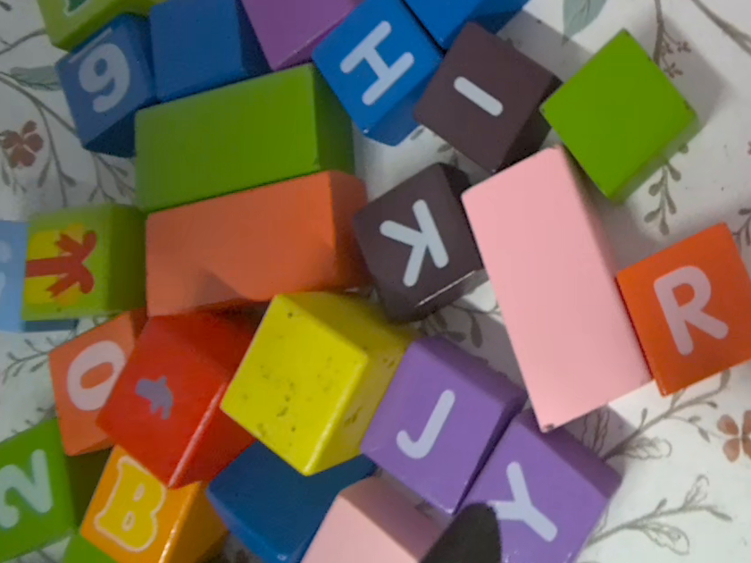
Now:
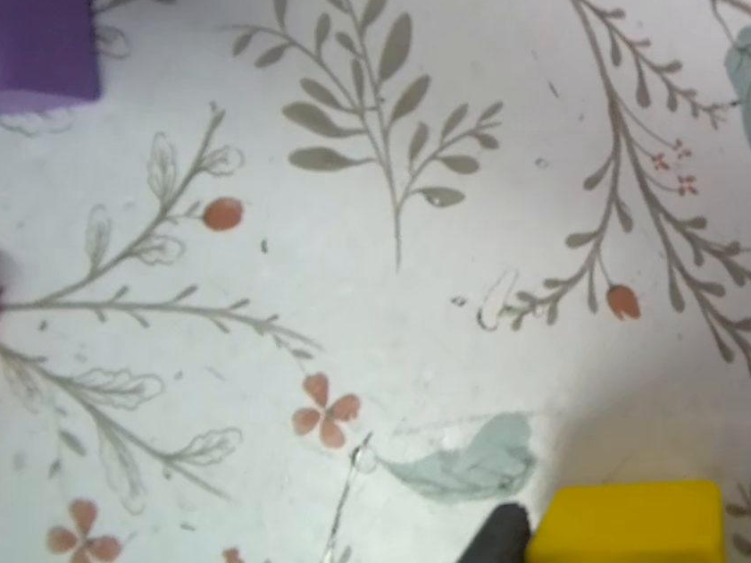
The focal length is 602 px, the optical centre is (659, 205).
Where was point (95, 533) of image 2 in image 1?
out of view
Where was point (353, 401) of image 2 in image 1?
out of view
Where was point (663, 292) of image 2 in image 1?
out of view
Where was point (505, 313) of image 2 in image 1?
out of view
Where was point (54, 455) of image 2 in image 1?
out of view
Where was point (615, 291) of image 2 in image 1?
out of view
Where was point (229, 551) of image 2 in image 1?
out of view
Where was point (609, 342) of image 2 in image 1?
out of view
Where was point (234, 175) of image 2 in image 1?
out of view
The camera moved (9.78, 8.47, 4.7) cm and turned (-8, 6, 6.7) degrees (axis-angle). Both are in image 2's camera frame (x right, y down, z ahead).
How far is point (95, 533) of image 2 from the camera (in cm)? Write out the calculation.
Same point in image 1: out of view, so can't triangulate
Depth by eye ≈ 11.4 cm
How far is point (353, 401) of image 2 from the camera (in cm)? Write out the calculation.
Same point in image 1: out of view, so can't triangulate
Depth by eye ≈ 10.9 cm
